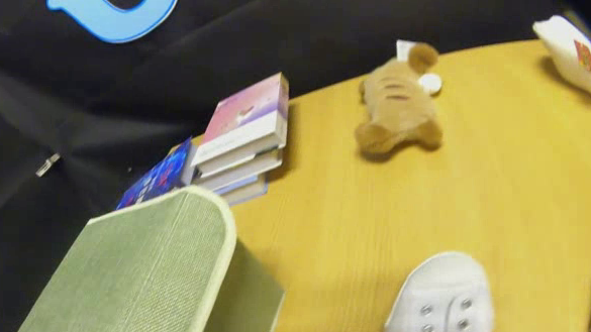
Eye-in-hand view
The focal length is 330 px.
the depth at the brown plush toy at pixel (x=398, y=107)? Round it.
44 cm
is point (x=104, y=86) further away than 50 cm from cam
yes
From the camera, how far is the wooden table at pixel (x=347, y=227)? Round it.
39 cm
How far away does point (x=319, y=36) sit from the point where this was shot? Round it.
69 cm
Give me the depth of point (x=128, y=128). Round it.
94 cm
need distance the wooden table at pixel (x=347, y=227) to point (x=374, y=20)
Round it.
52 cm
